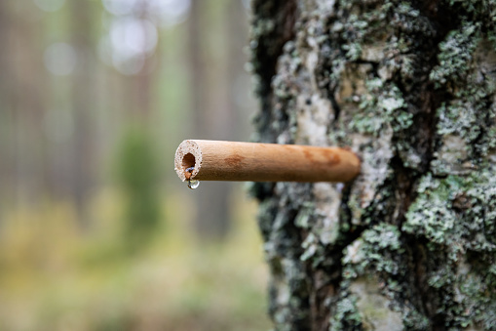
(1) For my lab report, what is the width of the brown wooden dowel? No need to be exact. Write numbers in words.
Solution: Seventeen millimetres.
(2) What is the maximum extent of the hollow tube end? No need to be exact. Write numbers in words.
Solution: Eighteen millimetres.
